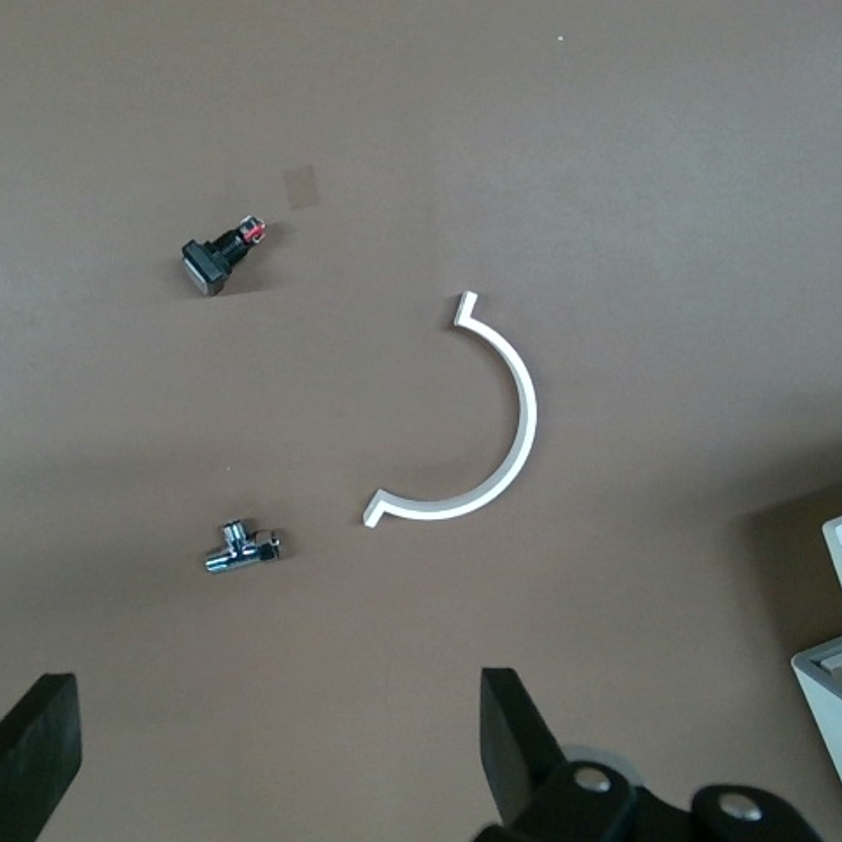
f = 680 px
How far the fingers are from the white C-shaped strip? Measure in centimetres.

37.1cm

